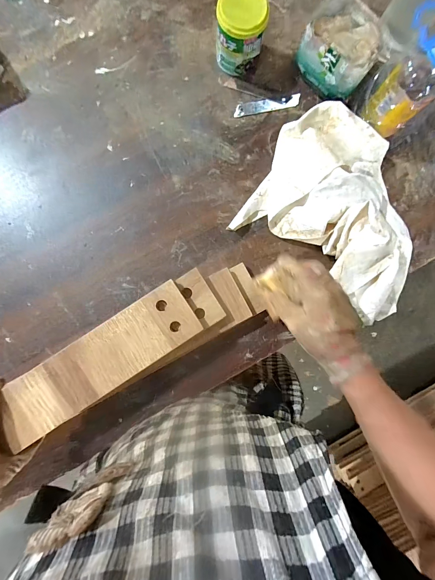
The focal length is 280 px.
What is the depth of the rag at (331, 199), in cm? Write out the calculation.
Edge pixels: (324, 102), (371, 324)
Real size ≈ 32.3 cm
Size in pixels = √((371 - 324)² + (324 - 102)²) = 227 px
Depth = focal length × real size / size in pixels = 280 × 32.3 / 227 = 39.8 cm
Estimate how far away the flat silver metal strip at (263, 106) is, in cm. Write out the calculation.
Edge pixels: (234, 111), (300, 98)
Real size ≈ 10.2 cm
Size in pixels = √((300 - 234)² + (111 - 98)²) = 67 px
Depth = focal length × real size / size in pixels = 280 × 10.2 / 67 = 42.6 cm
